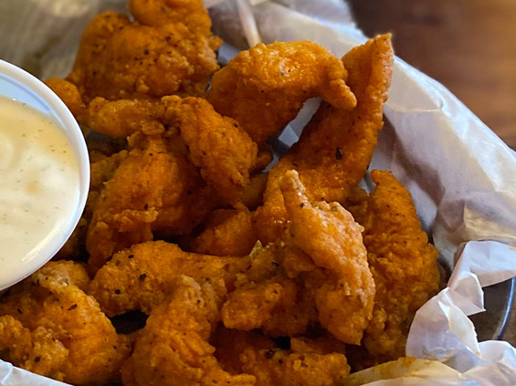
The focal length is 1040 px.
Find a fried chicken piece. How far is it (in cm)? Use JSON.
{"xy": [333, 139], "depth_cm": 25.5}
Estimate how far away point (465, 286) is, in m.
0.226
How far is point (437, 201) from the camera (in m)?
0.255
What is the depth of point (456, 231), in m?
0.247
